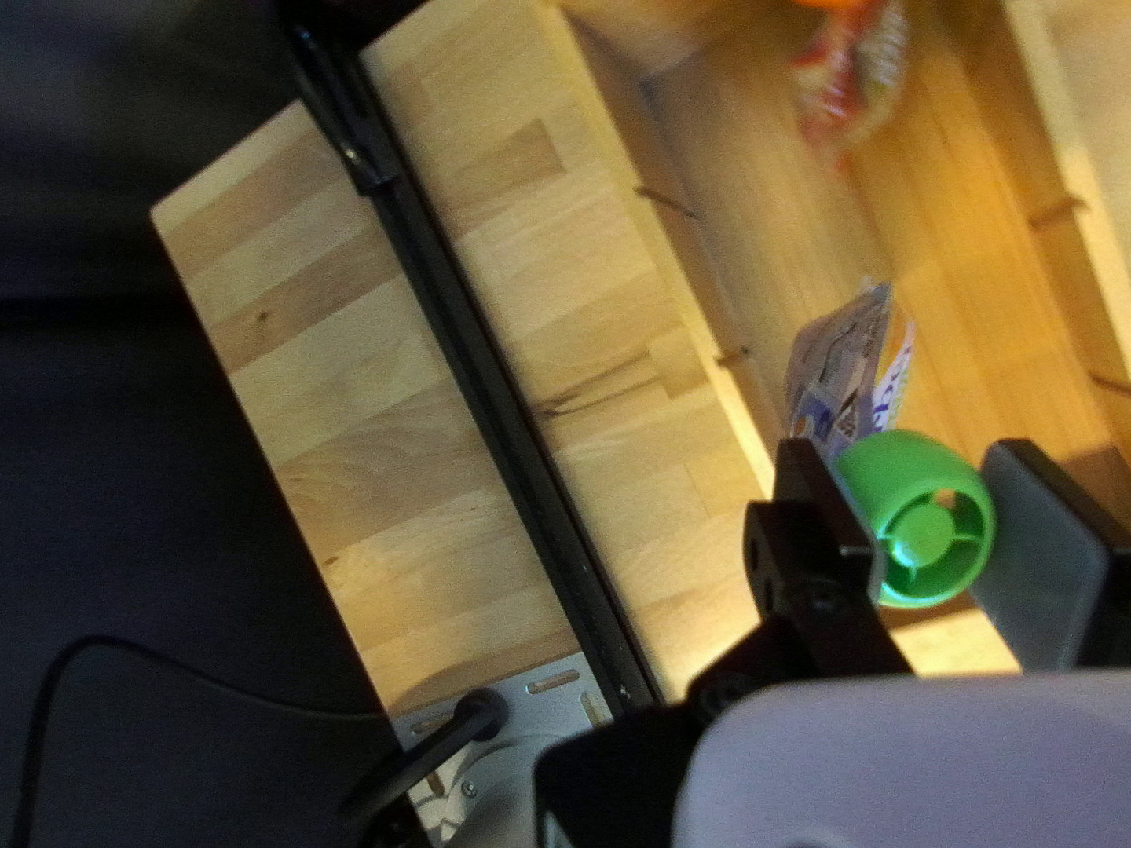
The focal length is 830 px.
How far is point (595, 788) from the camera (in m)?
0.096
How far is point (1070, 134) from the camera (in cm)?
23.7
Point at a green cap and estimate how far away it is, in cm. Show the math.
Location: (918, 493)
Edges: (895, 430), (951, 597)
Size in pixels = √((951 − 895)² + (597 − 430)²) = 176 px
Actual size ≈ 3.1 cm
Depth = focal length × actual size ÷ size in pixels = 830 × 3.1 ÷ 176 = 14.6 cm
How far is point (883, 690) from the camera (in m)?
0.080
